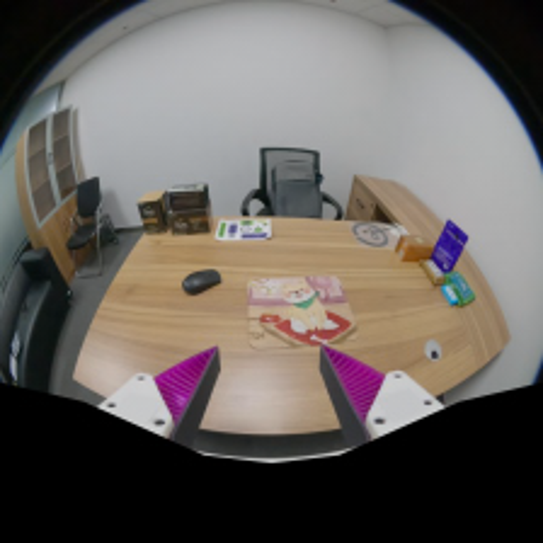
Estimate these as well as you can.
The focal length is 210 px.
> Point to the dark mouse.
202,282
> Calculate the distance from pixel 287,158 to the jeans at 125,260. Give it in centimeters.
Not in this picture.
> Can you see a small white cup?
Nope.
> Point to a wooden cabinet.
389,204
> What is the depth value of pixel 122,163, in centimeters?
About 151.7 cm.
